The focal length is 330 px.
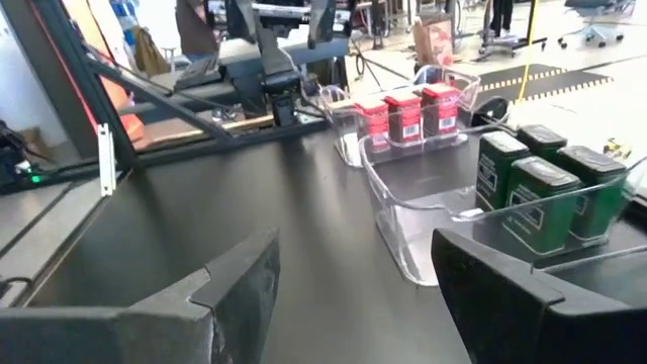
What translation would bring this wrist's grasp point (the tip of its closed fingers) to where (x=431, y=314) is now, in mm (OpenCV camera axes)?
(85, 102, 192)

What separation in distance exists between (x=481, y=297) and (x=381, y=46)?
5.184 metres

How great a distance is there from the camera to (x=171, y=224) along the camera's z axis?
0.503m

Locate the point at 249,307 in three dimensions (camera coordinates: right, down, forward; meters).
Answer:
(-0.019, 0.029, 0.078)

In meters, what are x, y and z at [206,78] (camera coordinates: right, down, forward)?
(-0.392, -0.342, 1.054)

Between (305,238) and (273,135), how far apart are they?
0.393 m

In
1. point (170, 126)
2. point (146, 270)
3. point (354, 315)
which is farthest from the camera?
point (170, 126)

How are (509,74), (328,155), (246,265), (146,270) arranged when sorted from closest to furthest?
1. (246,265)
2. (146,270)
3. (328,155)
4. (509,74)

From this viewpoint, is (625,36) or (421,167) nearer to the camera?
(421,167)

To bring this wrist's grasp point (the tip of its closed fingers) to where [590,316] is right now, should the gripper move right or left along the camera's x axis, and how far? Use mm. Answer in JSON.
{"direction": "right", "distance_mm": 30}

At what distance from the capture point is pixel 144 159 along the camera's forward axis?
731 mm

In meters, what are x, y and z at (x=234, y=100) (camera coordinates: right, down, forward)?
(-0.285, -0.254, 0.992)

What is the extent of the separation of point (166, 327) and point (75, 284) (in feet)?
1.590

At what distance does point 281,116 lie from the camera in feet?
2.504

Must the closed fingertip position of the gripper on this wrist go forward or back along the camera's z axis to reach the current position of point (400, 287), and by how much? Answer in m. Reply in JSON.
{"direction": "forward", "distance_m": 0.224}

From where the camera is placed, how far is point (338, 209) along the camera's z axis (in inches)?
18.65

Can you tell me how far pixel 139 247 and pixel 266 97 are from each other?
41.1 centimetres

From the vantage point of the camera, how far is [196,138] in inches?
31.07

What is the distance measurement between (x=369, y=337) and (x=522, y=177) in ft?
0.730

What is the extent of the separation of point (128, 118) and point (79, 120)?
69.73 inches

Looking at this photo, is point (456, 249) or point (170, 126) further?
point (170, 126)

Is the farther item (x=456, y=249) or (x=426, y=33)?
(x=426, y=33)

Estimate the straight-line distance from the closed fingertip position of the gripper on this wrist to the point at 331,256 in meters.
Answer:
0.289

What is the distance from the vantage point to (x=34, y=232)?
0.550 m

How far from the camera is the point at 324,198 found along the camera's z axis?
1.654 ft

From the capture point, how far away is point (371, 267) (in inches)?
14.34

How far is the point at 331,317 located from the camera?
1.030 ft
